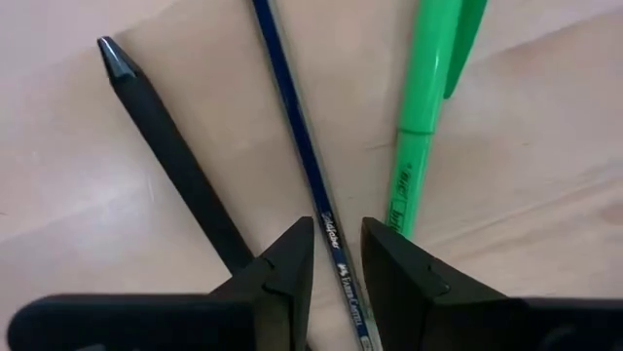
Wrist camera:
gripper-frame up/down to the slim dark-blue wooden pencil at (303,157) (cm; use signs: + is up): +2.6
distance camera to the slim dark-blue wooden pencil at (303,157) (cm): 10.3
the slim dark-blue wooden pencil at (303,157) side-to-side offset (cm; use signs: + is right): -1.4
